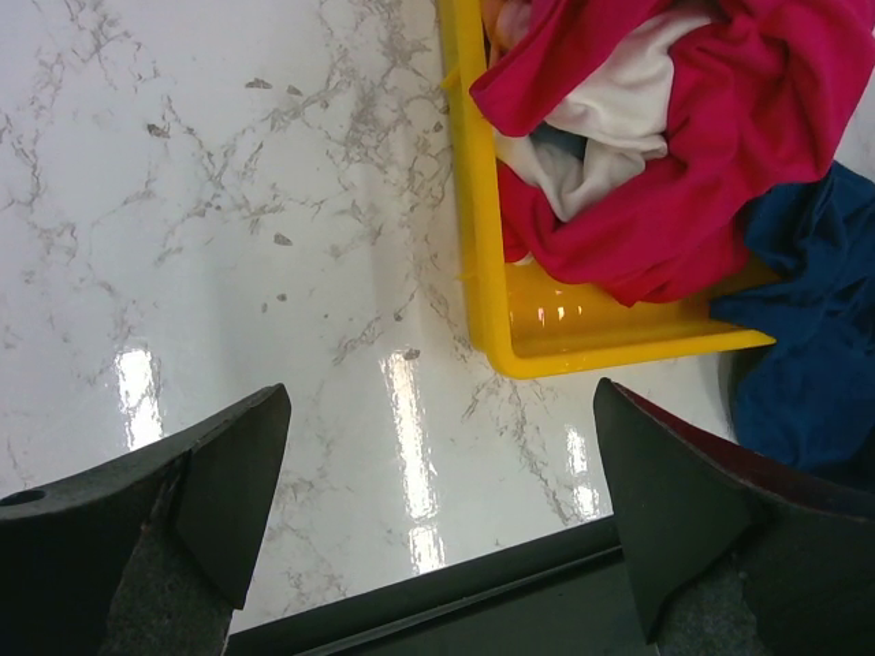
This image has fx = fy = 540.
Side of the blue cloth at column 803, row 409 the gripper is on (as seen in the image): left
If the robot picked up the yellow tray at column 539, row 327, it would carry it to the blue cloth at column 803, row 409 by moving it to the right in the frame.
